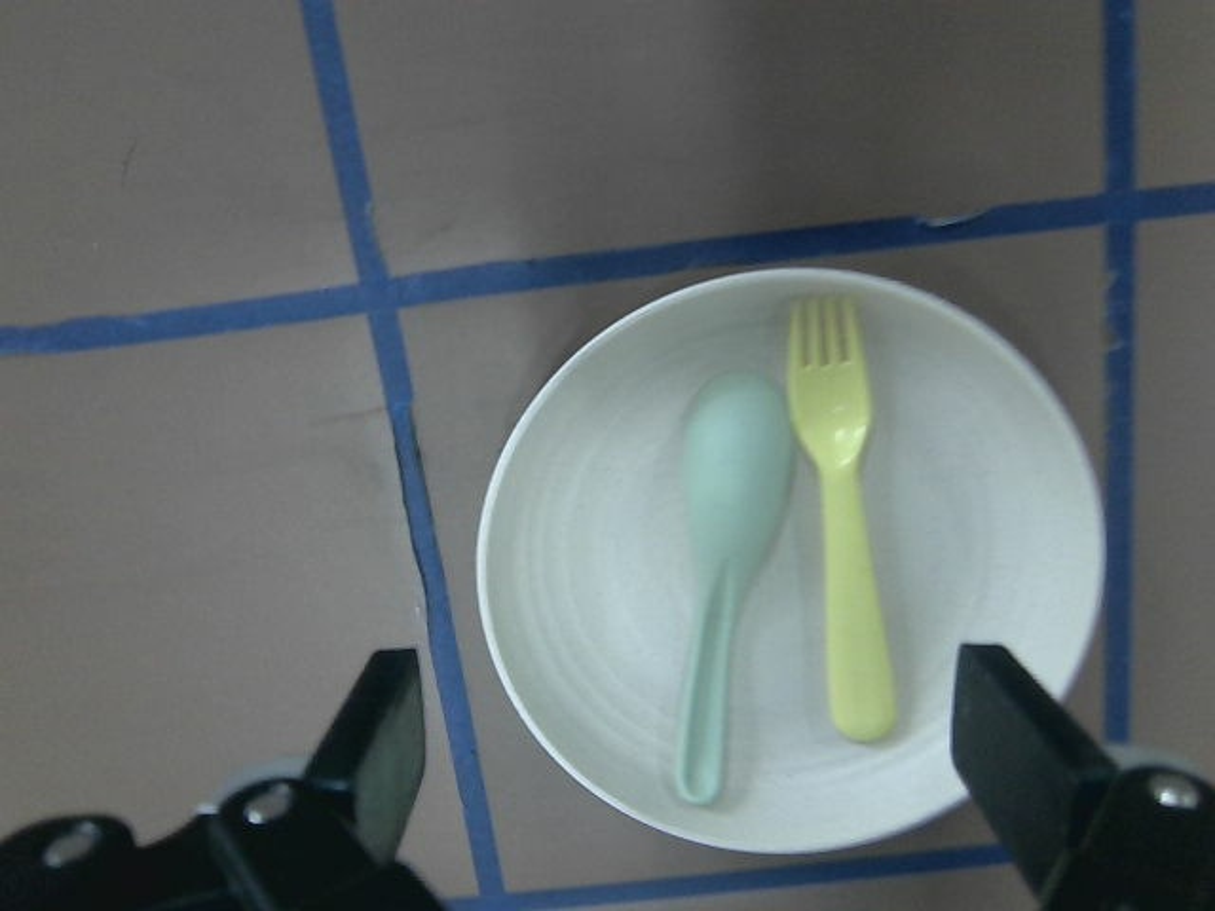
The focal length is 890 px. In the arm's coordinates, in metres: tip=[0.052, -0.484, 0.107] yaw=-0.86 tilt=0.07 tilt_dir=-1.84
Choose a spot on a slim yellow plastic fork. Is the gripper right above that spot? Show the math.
Slim yellow plastic fork: pixel (828, 384)
Going straight down, the gripper lands at: (650, 456)
Error right in the image ≈ 0.056 m
Error up in the image ≈ 0.025 m
Image right, in the arm's axes = (cos(yaw), sin(yaw)) = (cos(-0.86), sin(-0.86)) = (0.652, -0.758)
Image up, in the arm's axes = (-sin(yaw), cos(yaw)) = (0.758, 0.652)
Move = error right × image right + error up × image up = 0.056 × (0.652, -0.758) + 0.025 × (0.758, 0.652) = (0.055, -0.026) m
Goal = tip + move = (0.052, -0.484) + (0.055, -0.026) = (0.107, -0.510) m
Distance to move = √(0.055² + (-0.026)²) = 0.061 m
Lined up (within 0.02 m)? 0.061 ≥ 0.02, so no
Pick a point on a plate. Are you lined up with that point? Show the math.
Plate: pixel (980, 484)
Going straight down, the gripper lands at: (650, 456)
Error right in the image ≈ 0.114 m
Error up in the image ≈ -0.013 m
Image right, in the arm's axes = (cos(yaw), sin(yaw)) = (cos(-0.86), sin(-0.86)) = (0.652, -0.758)
Image up, in the arm's axes = (-sin(yaw), cos(yaw)) = (0.758, 0.652)
Move = error right × image right + error up × image up = 0.114 × (0.652, -0.758) + (-0.013) × (0.758, 0.652) = (0.064, -0.095) m
Goal = tip + move = (0.052, -0.484) + (0.064, -0.095) = (0.116, -0.579) m
Distance to move = √(0.064² + (-0.095)²) = 0.115 m
Lined up (within 0.02 m)? 0.115 ≥ 0.02, so no
